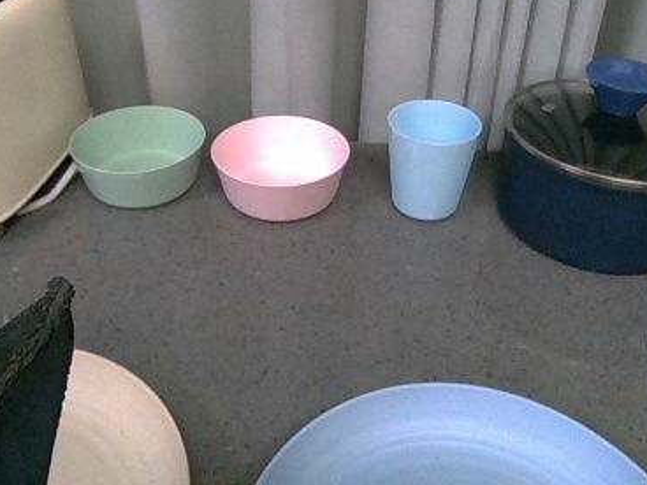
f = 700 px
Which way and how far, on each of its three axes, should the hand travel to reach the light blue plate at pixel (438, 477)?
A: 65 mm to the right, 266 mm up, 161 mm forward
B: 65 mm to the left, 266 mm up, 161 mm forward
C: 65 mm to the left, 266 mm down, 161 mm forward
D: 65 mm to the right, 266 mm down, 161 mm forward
D
